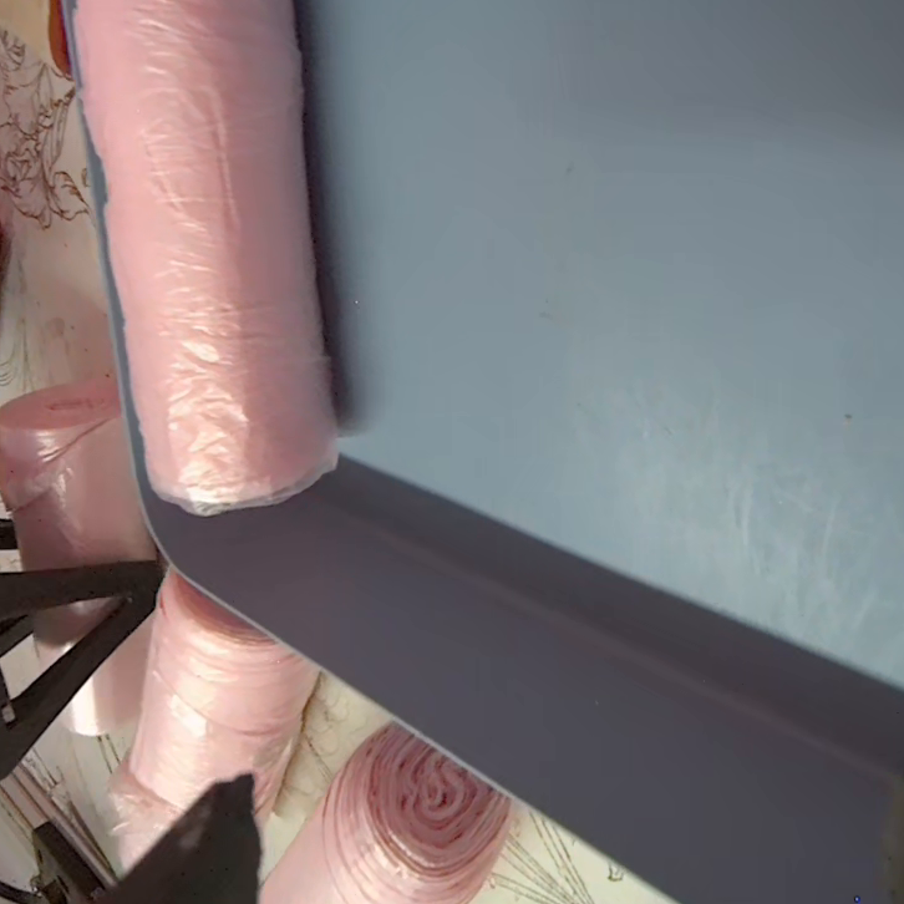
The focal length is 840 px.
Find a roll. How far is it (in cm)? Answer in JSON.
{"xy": [183, 18], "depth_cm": 18.8}
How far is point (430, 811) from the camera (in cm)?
20.4
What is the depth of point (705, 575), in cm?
17.6
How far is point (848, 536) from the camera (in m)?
0.153
